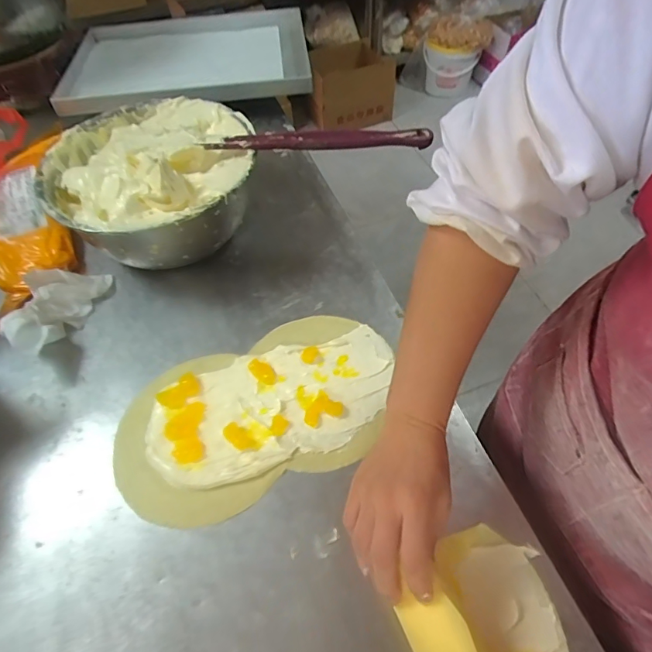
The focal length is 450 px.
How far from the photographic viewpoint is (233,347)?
1.711ft

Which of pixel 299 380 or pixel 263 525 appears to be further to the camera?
pixel 299 380

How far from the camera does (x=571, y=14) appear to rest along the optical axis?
0.24 m

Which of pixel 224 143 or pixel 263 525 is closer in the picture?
pixel 263 525

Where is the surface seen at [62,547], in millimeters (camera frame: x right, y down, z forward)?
(-233, 195, 402)

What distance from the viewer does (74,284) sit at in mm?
547

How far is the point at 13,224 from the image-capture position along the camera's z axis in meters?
0.58

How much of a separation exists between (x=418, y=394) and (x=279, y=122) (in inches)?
23.65

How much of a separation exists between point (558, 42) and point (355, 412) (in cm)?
34.0

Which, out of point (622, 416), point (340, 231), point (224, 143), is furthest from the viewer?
point (340, 231)

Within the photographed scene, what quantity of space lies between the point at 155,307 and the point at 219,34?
65.6 cm

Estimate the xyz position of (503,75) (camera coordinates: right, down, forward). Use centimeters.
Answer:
(11.7, -16.4, 29.8)

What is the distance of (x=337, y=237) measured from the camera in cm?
62.3

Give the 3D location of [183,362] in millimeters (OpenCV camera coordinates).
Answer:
(-159, 41, 509)

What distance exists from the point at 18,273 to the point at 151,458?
31.1 centimetres

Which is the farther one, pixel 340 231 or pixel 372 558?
pixel 340 231

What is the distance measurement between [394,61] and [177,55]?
1383 millimetres

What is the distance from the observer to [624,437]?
311mm

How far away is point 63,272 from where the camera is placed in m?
0.55

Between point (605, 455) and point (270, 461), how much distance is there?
0.28 metres

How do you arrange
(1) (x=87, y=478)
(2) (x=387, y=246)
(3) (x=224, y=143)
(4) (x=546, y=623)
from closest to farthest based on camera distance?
1. (4) (x=546, y=623)
2. (1) (x=87, y=478)
3. (3) (x=224, y=143)
4. (2) (x=387, y=246)

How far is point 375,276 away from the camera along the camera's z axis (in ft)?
1.90

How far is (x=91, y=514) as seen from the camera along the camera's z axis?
0.42 metres
